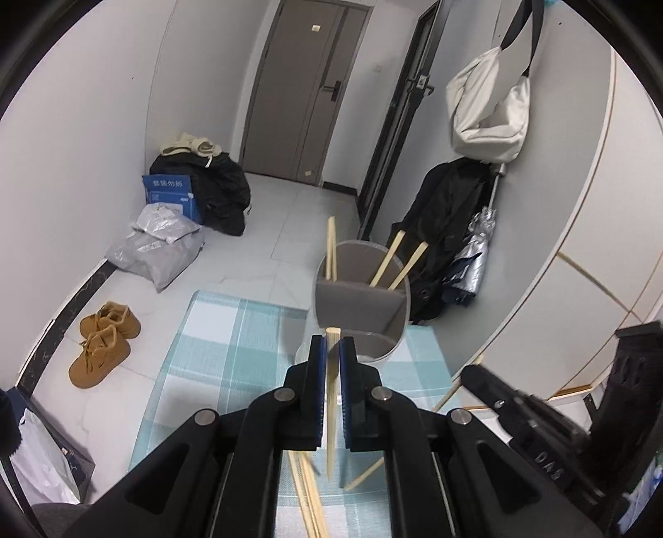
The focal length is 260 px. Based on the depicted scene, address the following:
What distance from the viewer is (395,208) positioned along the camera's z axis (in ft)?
3.809

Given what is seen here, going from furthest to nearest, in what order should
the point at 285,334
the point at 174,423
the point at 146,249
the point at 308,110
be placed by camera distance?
the point at 308,110, the point at 146,249, the point at 285,334, the point at 174,423

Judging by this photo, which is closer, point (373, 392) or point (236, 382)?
point (373, 392)

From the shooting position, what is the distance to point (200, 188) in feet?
3.438

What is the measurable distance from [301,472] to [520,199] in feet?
1.988

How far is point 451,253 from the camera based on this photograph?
0.526 meters

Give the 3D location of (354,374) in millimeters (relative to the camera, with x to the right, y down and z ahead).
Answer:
(9, 34, 91)

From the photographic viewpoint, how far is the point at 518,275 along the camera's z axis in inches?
15.84

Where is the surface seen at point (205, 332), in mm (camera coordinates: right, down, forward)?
(-185, 73, 341)

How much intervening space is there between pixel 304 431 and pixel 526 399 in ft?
0.588

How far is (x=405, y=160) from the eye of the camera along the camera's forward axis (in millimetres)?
1119

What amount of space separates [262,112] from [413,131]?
1678 mm

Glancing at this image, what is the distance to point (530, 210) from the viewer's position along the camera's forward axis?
380 mm

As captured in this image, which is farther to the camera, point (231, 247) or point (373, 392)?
point (231, 247)

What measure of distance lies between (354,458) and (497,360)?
1.347 ft

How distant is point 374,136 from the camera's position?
212.1cm

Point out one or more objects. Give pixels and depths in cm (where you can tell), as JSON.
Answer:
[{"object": "blue box", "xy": [170, 194], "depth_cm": 102.7}, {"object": "wooden chopstick", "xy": [331, 418]}, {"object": "checked cloth", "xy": [232, 331], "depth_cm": 35.8}, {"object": "grey divided utensil holder", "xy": [360, 314], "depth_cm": 30.0}, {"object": "umbrella", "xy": [472, 265], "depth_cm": 48.2}]

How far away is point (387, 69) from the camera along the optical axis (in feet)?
5.543
